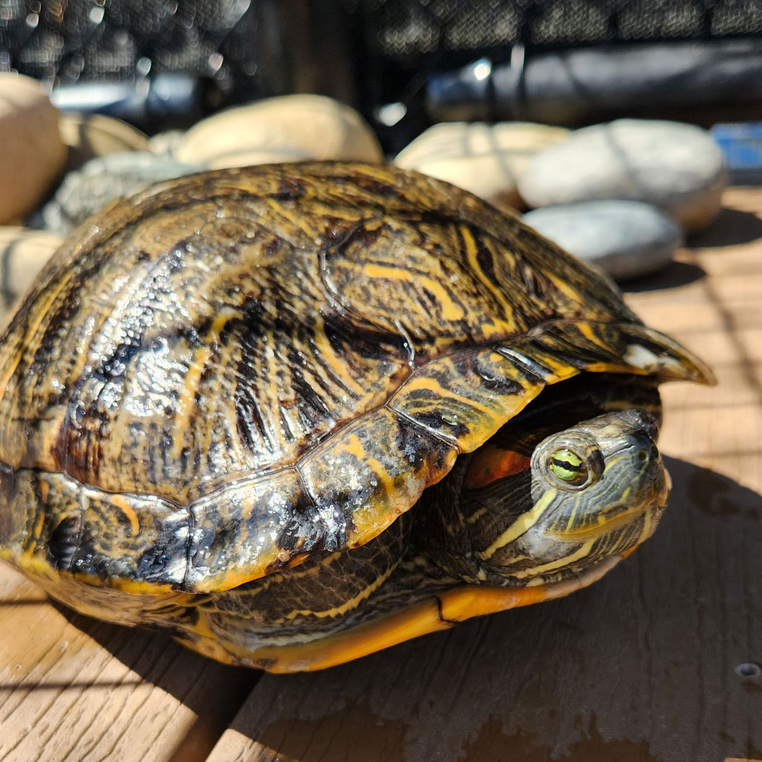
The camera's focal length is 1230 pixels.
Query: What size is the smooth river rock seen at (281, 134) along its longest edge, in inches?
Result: Roughly 3.5 inches at its longest.
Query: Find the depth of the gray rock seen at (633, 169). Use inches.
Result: Maybe 20.4 inches.
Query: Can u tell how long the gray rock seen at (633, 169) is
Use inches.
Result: Maybe 3.3 inches.
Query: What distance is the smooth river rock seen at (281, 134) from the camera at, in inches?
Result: 22.7 inches, roughly.
